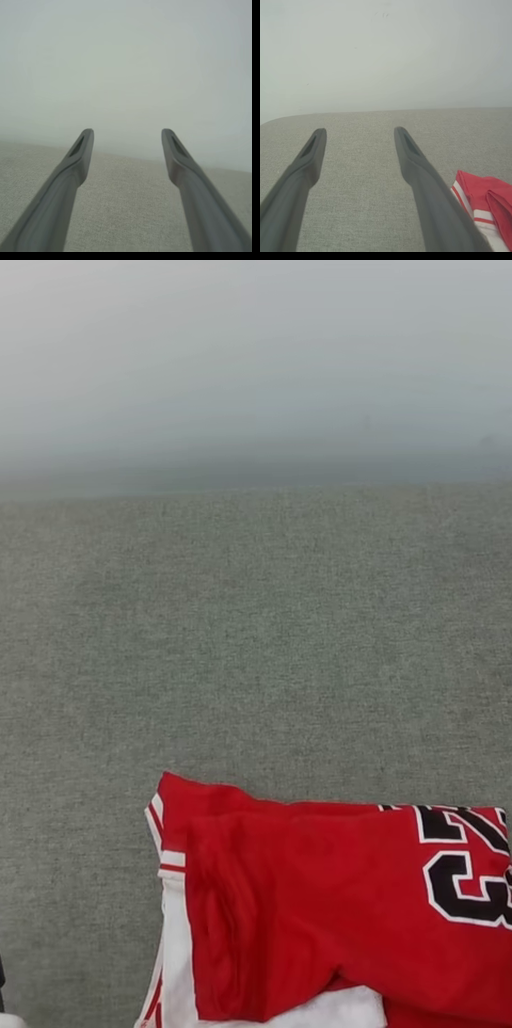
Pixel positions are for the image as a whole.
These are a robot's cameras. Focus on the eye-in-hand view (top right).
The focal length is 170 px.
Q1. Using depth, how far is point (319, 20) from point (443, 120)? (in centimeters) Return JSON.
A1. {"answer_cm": 52}

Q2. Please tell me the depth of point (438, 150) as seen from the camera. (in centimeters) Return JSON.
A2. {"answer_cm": 32}

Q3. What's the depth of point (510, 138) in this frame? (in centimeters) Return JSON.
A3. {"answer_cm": 34}

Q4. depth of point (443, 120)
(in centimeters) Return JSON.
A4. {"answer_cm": 42}

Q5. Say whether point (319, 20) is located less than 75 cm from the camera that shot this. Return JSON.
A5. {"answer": true}

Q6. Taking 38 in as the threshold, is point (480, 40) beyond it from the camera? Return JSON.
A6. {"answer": false}

